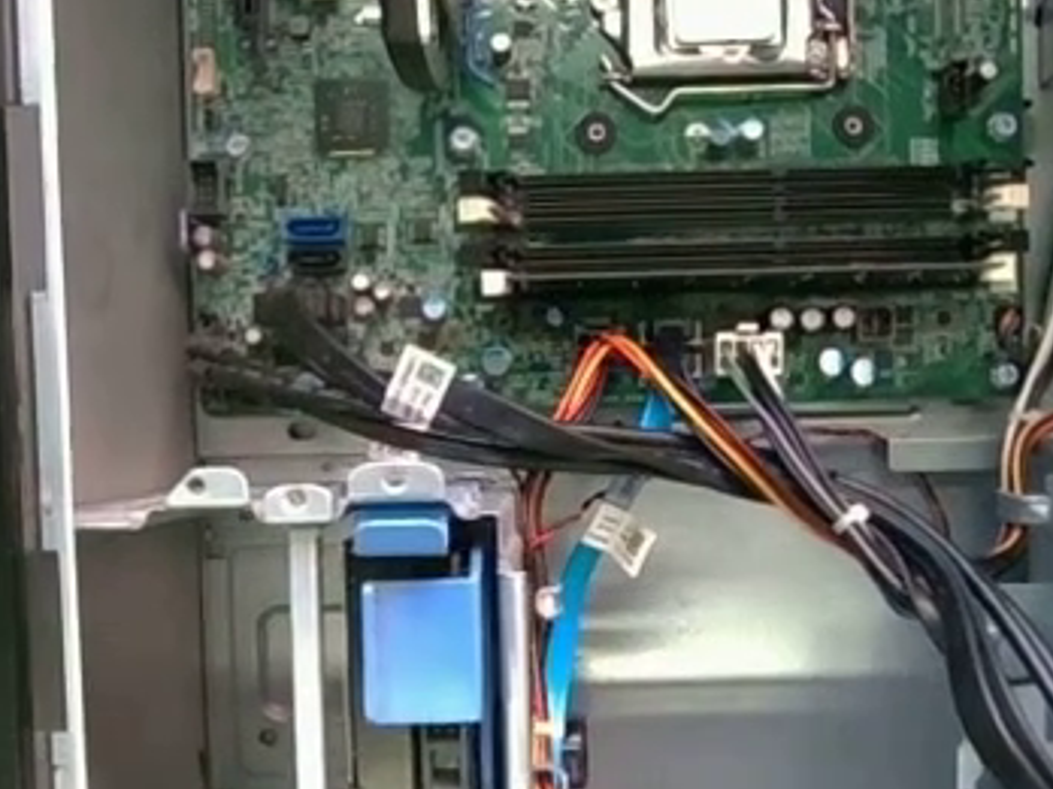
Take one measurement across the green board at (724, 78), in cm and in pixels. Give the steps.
True span ≈ 24.0 cm
Opposite edges: (195, 78), (1018, 78)
Span in the image = 1018 - 195 = 823 px
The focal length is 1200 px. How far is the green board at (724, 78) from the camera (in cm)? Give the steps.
Distance = focal length · true span / span in the image = 1200 · 24.0 / 823 = 35.0 cm
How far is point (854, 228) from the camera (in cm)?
34.8
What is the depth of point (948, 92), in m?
0.34
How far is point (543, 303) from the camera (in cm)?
35.1
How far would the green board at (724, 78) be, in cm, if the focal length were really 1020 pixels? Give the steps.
Distance = focal length · true span / span in the image = 1020 · 24.0 / 823 = 29.7 cm
